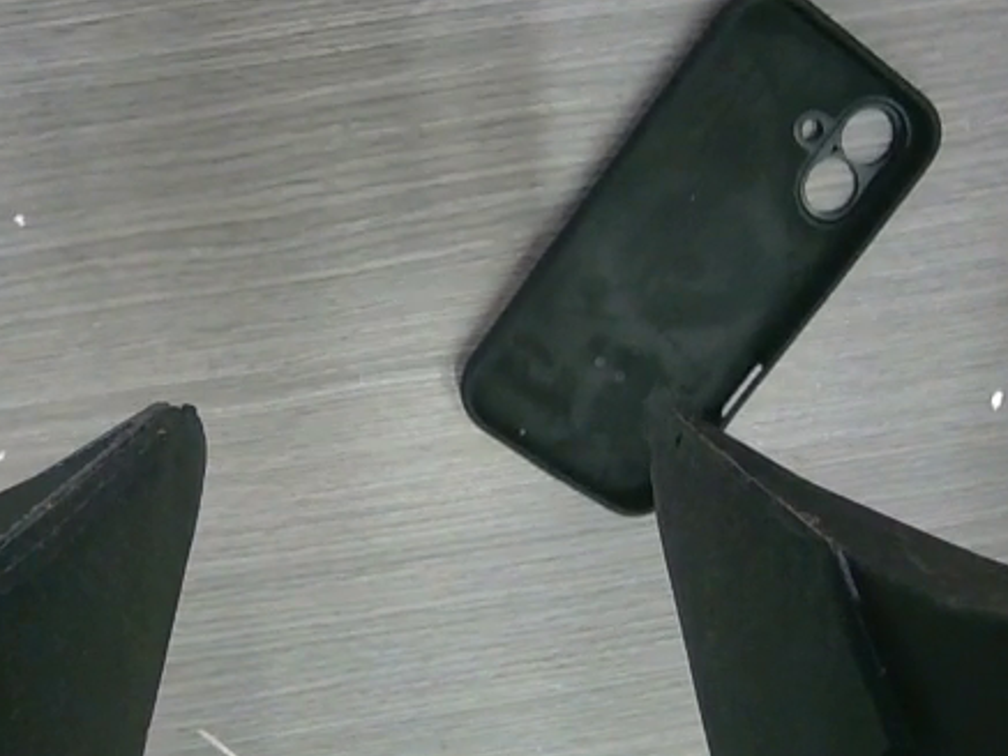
**Question:** Give the true size of the phone along its longest axis.
**Answer:** 152 mm

